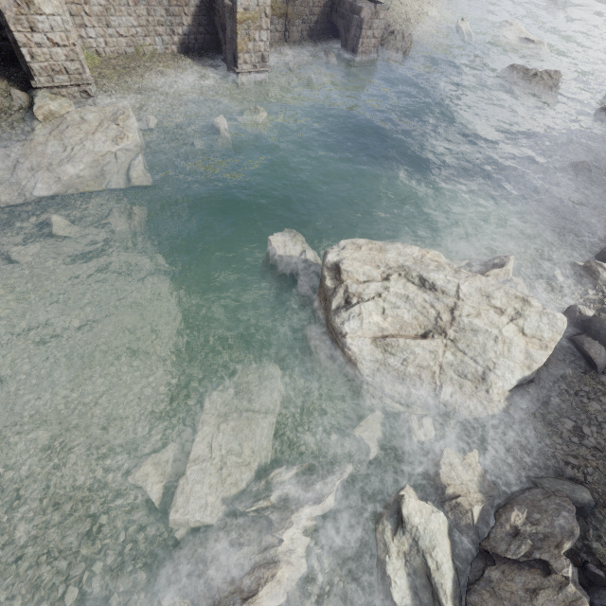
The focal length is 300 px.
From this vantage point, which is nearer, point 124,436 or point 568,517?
point 568,517

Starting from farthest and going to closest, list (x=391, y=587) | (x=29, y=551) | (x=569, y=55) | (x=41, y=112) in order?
1. (x=569, y=55)
2. (x=41, y=112)
3. (x=29, y=551)
4. (x=391, y=587)

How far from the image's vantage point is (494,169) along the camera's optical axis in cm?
1781

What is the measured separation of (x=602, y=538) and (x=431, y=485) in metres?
3.50

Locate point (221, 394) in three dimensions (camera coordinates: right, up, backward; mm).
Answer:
(-2460, -2745, -9102)

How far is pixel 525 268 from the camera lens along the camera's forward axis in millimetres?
12281

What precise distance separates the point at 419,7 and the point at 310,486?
40.5 m

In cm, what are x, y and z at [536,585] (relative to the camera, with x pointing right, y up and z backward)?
(428, -519, -556)

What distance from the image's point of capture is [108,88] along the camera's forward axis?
1542 cm

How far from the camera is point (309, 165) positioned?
16.3 m

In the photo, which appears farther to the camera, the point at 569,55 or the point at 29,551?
the point at 569,55

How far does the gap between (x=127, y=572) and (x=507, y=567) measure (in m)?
7.96

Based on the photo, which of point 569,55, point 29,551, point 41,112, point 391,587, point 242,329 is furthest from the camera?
point 569,55

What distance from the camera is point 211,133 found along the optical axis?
51.6 ft

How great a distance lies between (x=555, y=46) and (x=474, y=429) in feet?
156

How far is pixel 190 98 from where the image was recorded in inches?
659

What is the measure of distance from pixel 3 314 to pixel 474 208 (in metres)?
20.1

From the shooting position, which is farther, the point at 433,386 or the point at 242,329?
the point at 242,329

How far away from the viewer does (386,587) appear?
612 cm

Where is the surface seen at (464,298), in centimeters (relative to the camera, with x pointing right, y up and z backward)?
(436, 12, -818)

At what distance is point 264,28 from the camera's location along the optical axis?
55.5ft

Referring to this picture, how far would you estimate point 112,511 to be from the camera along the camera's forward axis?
24.2 ft

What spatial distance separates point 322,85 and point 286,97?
3130mm
